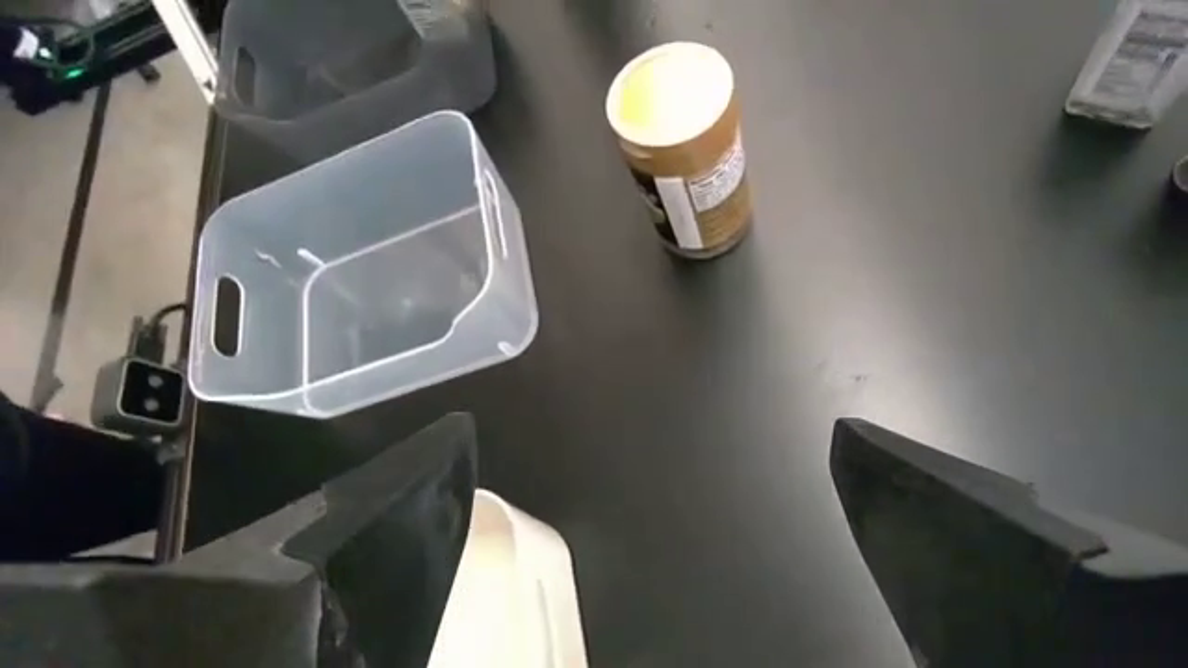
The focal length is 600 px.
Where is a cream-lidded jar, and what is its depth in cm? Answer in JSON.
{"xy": [682, 151], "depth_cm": 27.2}
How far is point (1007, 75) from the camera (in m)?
0.348
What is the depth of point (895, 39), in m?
0.379
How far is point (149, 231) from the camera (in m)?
2.042
